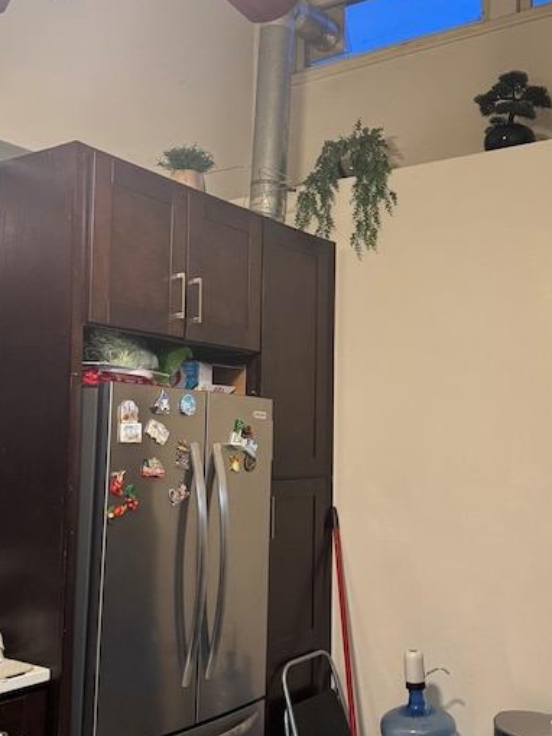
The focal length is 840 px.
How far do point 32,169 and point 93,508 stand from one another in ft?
3.56

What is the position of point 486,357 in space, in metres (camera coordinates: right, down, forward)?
(0.80, -0.04, 3.19)

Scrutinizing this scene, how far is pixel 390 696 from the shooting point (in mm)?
3317

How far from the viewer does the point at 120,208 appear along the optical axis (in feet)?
8.60

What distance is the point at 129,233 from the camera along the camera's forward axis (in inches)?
104

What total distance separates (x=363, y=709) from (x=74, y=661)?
1447 millimetres

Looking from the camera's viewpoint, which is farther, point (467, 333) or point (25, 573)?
point (467, 333)

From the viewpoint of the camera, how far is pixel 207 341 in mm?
2954

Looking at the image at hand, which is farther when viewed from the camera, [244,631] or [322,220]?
[322,220]

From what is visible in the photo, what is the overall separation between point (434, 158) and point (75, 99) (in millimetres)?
1615

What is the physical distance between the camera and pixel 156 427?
8.34ft

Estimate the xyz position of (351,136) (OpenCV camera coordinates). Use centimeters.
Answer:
(36, -108, 393)

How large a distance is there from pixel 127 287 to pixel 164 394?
36 cm

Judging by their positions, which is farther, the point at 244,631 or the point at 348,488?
the point at 348,488

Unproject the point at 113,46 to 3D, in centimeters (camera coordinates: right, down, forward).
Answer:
(-71, -140, 371)

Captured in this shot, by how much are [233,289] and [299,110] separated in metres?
1.70

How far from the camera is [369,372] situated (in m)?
3.50

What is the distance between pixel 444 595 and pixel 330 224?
1603 mm

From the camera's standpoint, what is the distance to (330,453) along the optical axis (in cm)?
355

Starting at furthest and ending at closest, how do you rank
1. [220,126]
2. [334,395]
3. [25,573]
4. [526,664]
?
[220,126] > [334,395] > [526,664] > [25,573]

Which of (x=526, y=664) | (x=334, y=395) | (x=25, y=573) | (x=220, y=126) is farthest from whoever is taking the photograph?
(x=220, y=126)

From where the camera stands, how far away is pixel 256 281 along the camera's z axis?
10.6 ft

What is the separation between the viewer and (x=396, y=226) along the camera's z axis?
3467 millimetres
